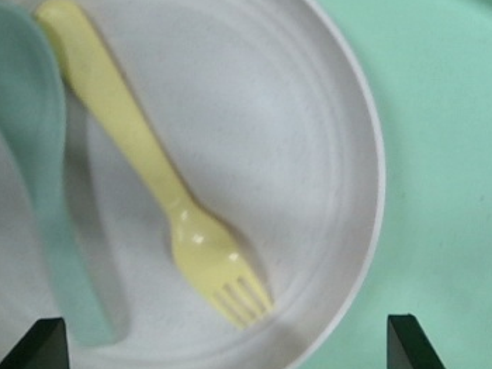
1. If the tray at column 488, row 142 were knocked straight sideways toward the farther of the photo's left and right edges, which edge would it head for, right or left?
left
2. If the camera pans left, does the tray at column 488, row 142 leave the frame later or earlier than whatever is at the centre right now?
earlier
